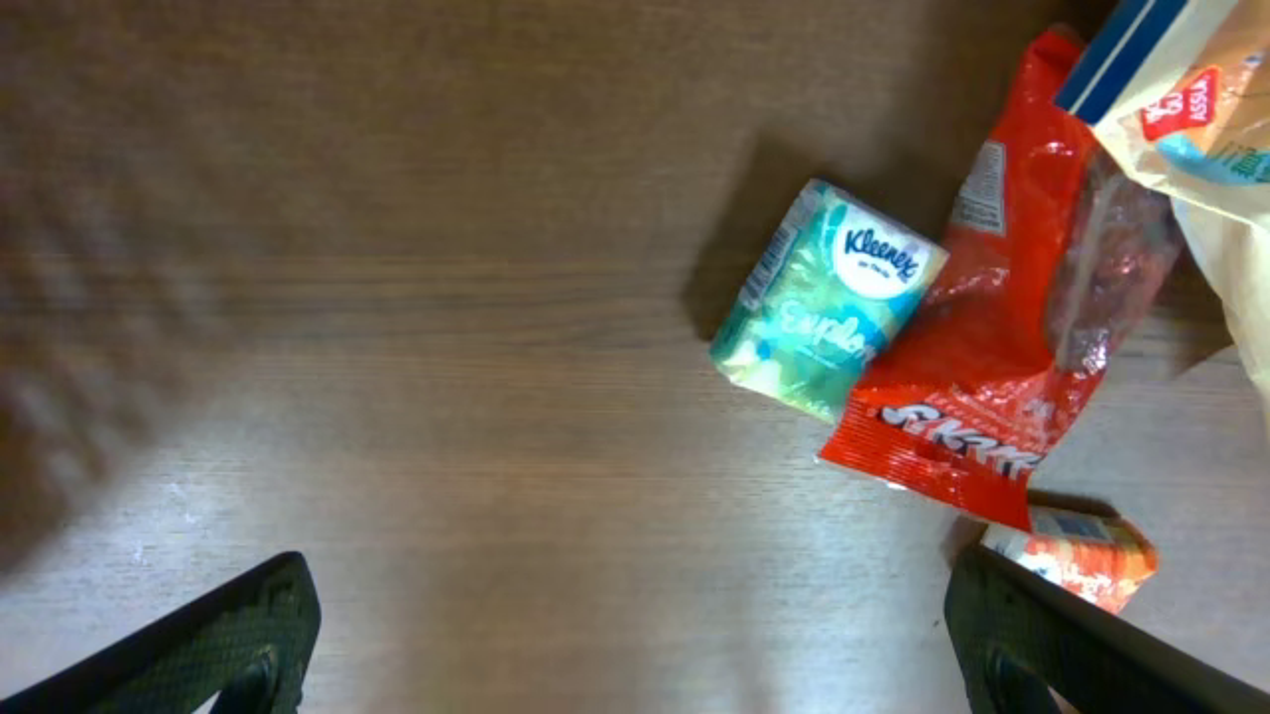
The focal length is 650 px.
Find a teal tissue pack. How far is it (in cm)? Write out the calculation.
Location: (844, 274)
Edge pixels: (771, 395), (879, 215)
Span in pixels = sqrt((879 - 771)^2 + (395 - 215)^2) = 210 px
Physical span: about 7.1 cm
Depth = focal length * physical span / span in pixels = 650 * 7.1 / 210 = 22.0 cm
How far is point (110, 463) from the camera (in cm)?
25.4
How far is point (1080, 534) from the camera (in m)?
0.29
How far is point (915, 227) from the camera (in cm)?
23.9
